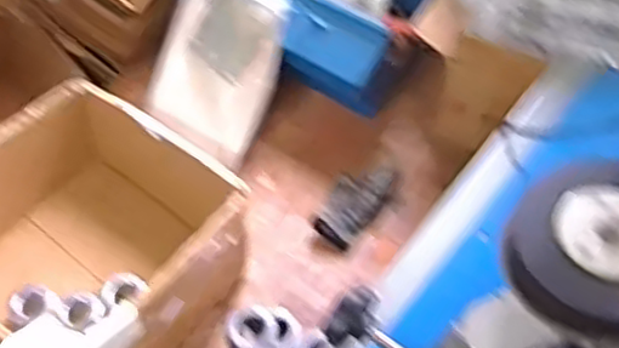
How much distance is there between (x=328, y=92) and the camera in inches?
47.95

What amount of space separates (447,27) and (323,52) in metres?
0.169

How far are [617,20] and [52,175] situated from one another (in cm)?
76.3

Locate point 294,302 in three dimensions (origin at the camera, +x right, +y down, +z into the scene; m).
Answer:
(-0.024, 0.175, 1.080)

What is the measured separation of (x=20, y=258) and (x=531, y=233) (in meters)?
0.737

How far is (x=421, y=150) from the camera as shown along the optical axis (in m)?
1.277

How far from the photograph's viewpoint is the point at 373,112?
4.026 feet

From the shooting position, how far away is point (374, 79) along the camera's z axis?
1190mm

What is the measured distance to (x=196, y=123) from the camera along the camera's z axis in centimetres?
118.3

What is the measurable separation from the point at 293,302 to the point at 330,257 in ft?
0.272

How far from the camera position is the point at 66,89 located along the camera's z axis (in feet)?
3.381

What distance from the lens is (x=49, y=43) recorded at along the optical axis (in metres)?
1.400

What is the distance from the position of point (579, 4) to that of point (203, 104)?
52.3 cm

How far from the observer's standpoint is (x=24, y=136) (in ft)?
3.303

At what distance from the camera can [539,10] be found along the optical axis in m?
1.053

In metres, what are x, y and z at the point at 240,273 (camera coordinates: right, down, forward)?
(-0.095, 0.134, 1.056)

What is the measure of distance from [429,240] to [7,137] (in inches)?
21.51

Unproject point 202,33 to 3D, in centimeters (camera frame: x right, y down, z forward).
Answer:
(-16.1, -20.9, 115.5)
